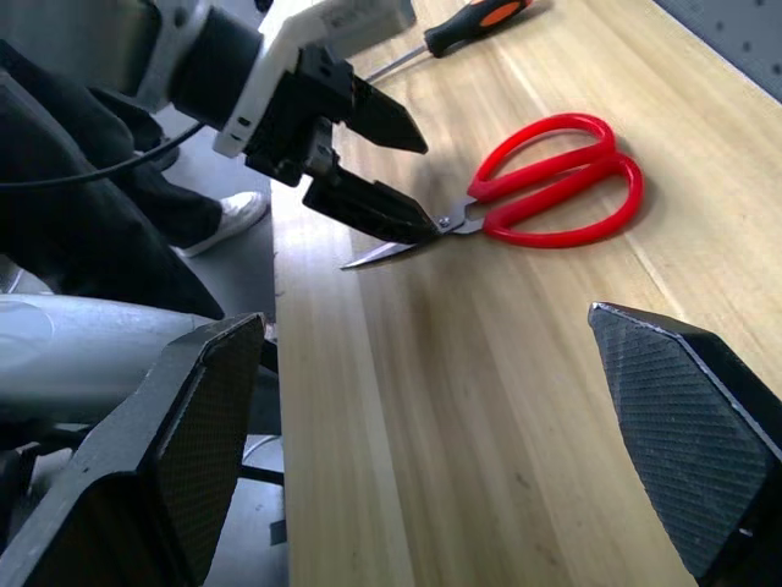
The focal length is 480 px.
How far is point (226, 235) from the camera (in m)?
1.29
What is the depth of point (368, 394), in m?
0.24
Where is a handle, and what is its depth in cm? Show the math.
Position in the image: (497, 223)
Endpoints: (510, 242), (641, 179)
Size in pixels = √((641 - 510)² + (242 - 179)²) = 145 px
Physical size ≈ 7.0 cm
Distance = focal length × physical size / size in pixels = 480 × 7.0 / 145 = 23.2 cm
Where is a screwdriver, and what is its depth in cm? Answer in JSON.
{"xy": [462, 27], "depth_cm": 36.5}
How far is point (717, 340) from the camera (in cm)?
7.3
